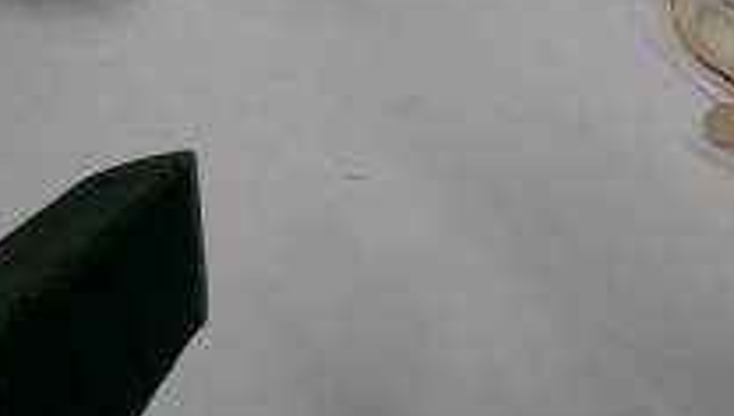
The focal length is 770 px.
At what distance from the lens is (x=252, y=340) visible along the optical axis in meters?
0.154

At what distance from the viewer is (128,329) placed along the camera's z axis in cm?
7.5

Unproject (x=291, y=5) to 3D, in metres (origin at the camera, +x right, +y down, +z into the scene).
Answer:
(-0.021, -0.056, 0.213)

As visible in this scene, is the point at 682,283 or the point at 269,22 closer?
the point at 682,283

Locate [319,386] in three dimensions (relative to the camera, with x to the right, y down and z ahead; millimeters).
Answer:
(-8, 32, 145)

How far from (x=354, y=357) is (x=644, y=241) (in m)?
0.061

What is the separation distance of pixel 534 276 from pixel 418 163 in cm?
3.9

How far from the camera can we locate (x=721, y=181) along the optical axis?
0.504ft

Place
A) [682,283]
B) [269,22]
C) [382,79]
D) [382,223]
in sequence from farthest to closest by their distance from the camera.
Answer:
[269,22] → [382,79] → [382,223] → [682,283]

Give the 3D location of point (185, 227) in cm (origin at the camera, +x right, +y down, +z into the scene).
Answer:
(-1.8, 0.2, 8.3)

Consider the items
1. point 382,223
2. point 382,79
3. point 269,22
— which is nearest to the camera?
point 382,223

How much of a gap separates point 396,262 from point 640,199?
0.052m

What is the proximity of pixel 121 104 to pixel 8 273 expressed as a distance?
141mm

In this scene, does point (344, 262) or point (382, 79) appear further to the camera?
point (382, 79)

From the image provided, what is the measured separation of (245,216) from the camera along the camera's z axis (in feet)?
0.563

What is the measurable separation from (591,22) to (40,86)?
143 millimetres

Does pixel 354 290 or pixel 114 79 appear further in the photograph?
pixel 114 79

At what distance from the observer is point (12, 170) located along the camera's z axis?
192 mm

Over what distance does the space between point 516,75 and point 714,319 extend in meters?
0.075

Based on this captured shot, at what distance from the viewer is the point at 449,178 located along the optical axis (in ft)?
0.549

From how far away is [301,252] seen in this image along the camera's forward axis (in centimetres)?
16.3

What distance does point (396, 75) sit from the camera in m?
0.189

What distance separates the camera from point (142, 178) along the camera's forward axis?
8.0cm
